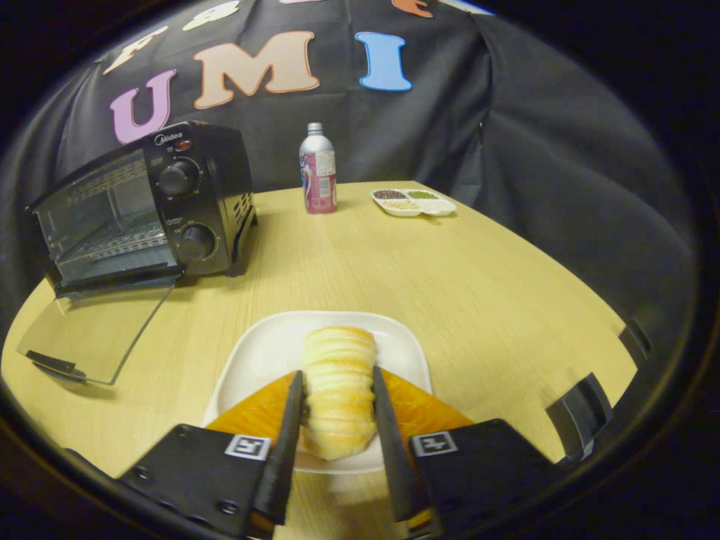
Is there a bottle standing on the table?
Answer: Yes, a bottle is standing toward the back of the table.
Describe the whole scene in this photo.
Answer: A two-jawed gripper is positioned around a piece of bread or pastry on a white plate on a light wooden table. A black toaster oven with its glass door open stands on the left, with a pink and silver bottle and a divided white dish of small grains or beans farther back. Behind the table is a dark cloth backdrop decorated with colorful letters.
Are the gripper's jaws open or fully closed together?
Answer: The jaws are open, with a gap between them.
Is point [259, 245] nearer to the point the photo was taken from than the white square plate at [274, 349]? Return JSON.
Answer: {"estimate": false}
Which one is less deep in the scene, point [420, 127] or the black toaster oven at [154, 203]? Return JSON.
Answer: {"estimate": "black toaster oven at [154, 203]"}
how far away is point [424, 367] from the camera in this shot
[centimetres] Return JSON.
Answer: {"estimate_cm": 15.1}
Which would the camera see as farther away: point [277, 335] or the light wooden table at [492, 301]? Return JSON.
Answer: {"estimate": "light wooden table at [492, 301]"}
